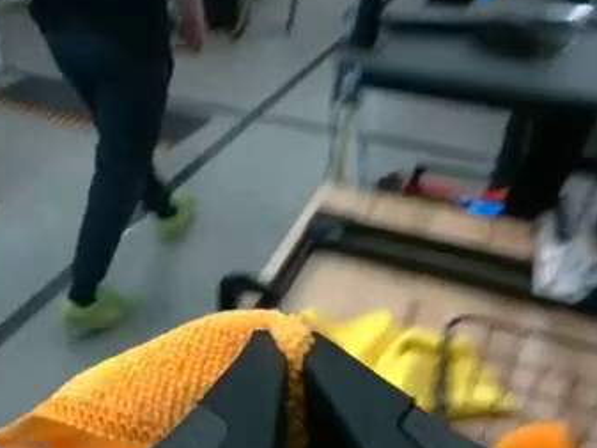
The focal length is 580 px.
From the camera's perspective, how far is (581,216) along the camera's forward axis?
813 mm

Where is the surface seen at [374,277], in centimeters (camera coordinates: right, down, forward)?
(9.4, 6.8, 74.2)

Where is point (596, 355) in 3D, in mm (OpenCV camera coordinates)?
(320, 143, 649)

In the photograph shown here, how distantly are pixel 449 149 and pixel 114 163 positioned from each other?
6.250 ft

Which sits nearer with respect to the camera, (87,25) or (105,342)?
(87,25)

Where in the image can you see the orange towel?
(229,349)

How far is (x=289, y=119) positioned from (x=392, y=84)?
2216mm

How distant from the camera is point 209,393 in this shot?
0.248ft

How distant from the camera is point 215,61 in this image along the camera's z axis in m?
3.966

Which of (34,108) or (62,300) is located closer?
(62,300)

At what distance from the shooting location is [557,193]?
3.167 feet

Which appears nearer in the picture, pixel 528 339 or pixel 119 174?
pixel 528 339

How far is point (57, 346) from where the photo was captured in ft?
5.634

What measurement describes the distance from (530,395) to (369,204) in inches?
14.42

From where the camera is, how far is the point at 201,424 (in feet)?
0.218

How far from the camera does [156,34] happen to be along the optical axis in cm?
147.6

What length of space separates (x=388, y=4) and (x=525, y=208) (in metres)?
0.489

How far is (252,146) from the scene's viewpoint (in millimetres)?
2912
